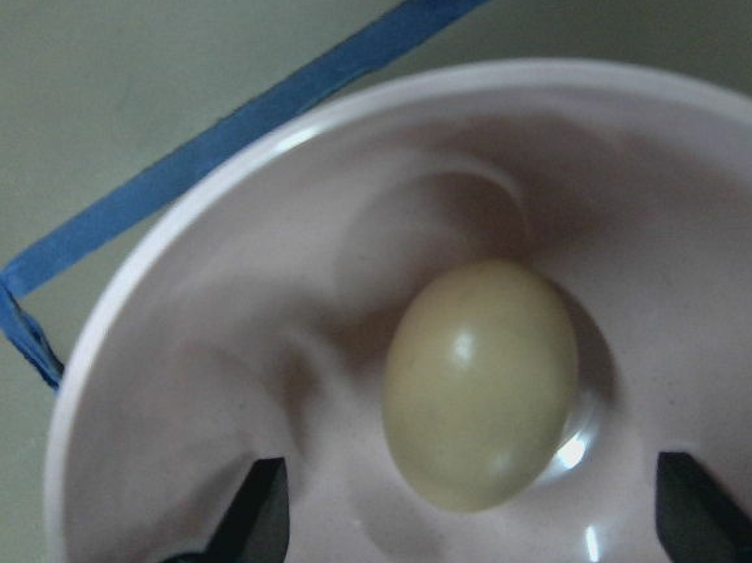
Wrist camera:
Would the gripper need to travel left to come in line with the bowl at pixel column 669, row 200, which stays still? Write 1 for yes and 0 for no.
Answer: 0
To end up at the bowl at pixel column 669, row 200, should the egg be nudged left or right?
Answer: right
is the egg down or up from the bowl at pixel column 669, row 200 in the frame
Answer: down
